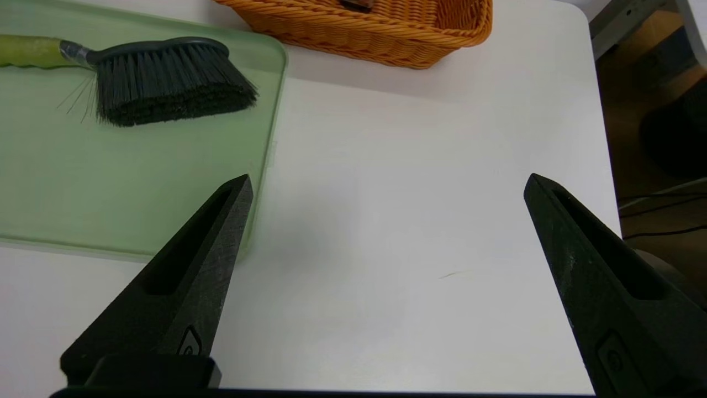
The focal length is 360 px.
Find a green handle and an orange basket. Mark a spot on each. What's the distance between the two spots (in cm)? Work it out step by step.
Green handle: at (25, 50), depth ~ 34.8 cm
Orange basket: at (411, 31), depth ~ 34.8 cm
Difference in the image plane ~ 37.7 cm
Depth difference = 34.8 - 34.8 = 0.0 cm
Distance = sqrt(difference in the image plane**2 + depth difference**2) = sqrt(37.7**2 + 0.0**2) = 37.7 cm
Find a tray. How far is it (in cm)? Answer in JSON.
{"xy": [106, 184], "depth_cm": 34.4}
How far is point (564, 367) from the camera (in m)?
0.34
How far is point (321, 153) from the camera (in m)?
0.39
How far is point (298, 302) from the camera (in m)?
0.33
